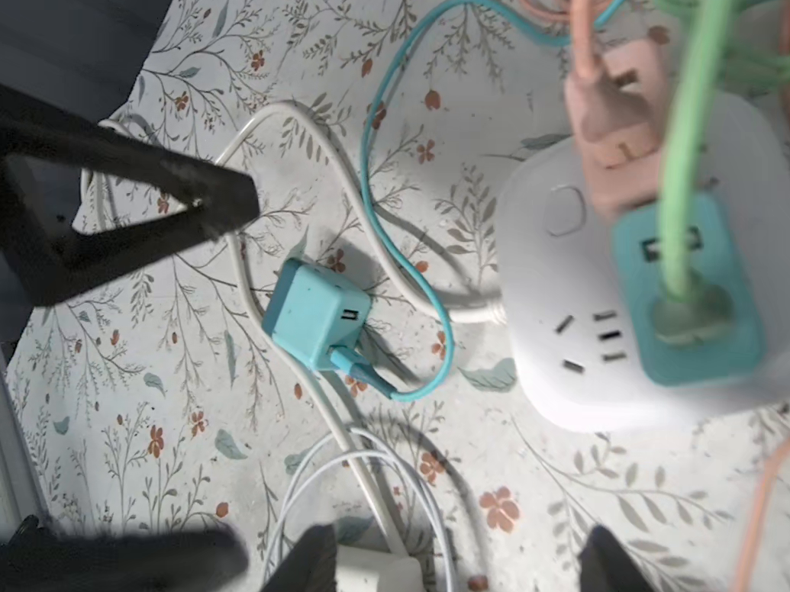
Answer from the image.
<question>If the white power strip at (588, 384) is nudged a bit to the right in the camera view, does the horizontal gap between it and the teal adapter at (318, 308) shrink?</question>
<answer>no</answer>
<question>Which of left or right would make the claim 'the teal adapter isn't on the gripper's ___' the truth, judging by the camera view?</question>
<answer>right</answer>
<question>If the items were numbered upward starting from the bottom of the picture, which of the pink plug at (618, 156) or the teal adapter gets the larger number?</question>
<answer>the pink plug</answer>
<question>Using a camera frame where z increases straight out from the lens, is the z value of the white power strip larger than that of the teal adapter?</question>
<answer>no</answer>
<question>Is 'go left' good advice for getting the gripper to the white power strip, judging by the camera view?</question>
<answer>no</answer>
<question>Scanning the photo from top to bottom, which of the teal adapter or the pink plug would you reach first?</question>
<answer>the pink plug</answer>
